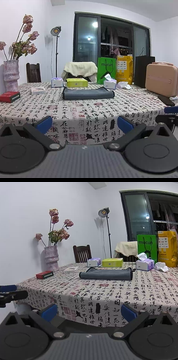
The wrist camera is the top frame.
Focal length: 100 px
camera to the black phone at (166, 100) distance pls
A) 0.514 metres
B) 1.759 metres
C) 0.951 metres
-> A
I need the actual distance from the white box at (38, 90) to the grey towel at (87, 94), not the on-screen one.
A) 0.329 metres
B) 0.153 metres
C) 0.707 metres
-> A
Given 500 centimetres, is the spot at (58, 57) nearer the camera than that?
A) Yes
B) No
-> A
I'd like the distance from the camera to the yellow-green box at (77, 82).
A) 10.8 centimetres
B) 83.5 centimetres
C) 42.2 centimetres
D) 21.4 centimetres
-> B
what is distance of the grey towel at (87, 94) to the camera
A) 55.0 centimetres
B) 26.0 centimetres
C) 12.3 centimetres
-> A
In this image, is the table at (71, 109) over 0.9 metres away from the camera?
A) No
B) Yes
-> A
